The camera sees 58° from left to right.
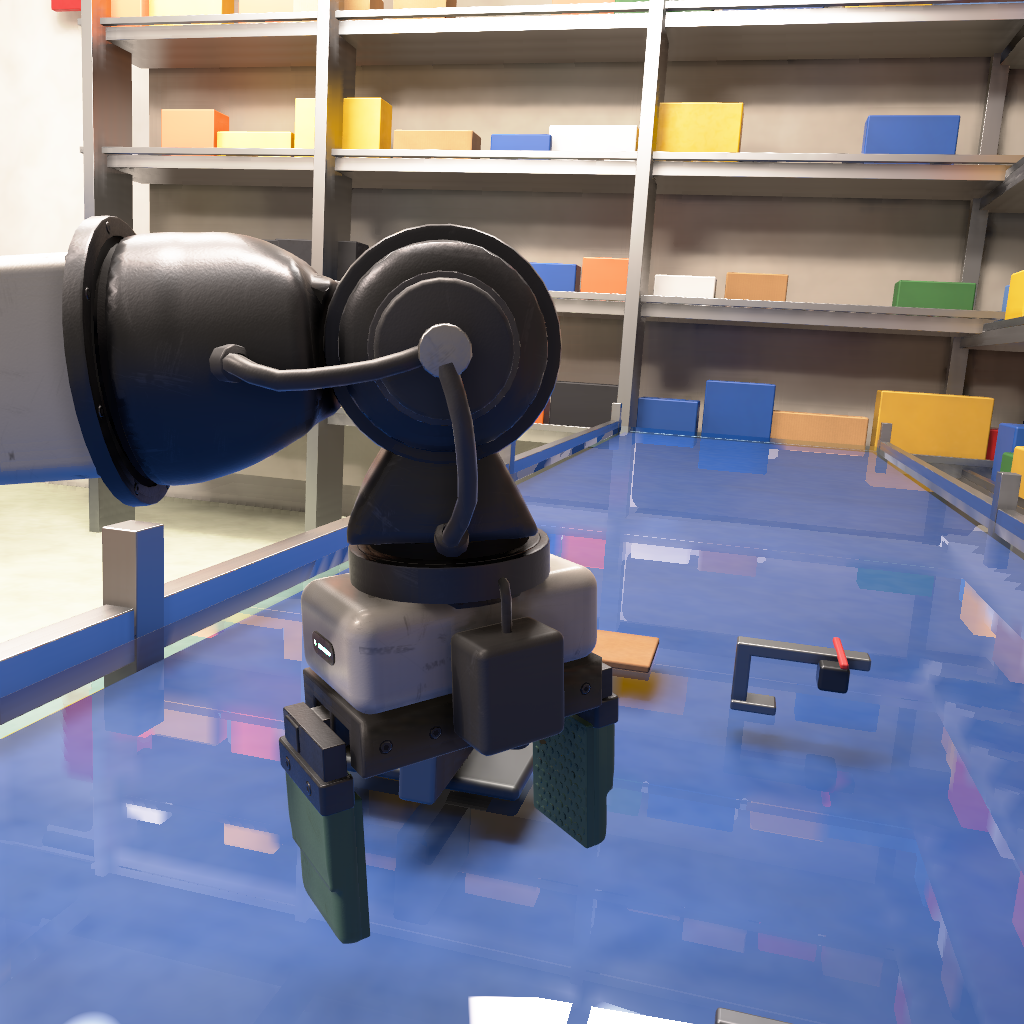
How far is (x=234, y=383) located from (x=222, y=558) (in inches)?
174.70

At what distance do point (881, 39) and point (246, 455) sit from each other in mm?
4423

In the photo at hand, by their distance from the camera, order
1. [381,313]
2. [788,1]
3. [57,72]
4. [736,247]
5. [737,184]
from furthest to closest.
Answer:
1. [57,72]
2. [736,247]
3. [737,184]
4. [788,1]
5. [381,313]

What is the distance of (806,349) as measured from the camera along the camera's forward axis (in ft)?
14.352

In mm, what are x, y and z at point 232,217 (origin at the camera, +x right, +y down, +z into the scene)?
(-1521, -1602, 5011)

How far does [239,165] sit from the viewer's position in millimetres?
4476

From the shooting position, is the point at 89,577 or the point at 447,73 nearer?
the point at 89,577

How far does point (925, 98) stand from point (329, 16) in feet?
8.830

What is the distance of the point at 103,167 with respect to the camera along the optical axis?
4631mm

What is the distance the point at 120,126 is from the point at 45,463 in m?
5.210

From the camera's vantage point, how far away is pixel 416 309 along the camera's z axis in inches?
10.40

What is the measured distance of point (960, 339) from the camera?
4157 millimetres

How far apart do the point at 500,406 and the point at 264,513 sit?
564.1 centimetres

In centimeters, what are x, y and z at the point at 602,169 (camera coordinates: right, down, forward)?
(39.8, -150.7, 405.2)

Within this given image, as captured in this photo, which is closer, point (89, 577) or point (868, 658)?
point (868, 658)

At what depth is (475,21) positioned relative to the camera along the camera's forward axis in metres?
4.094

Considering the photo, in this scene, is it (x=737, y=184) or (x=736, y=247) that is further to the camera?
(x=736, y=247)

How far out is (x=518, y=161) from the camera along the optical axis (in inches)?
162.92

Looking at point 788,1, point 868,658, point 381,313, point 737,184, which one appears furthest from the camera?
point 737,184

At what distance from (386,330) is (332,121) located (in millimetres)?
4464

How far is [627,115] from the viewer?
14.501ft

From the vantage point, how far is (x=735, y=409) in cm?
415.1

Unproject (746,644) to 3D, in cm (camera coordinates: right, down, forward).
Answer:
(18.4, 10.4, 72.1)
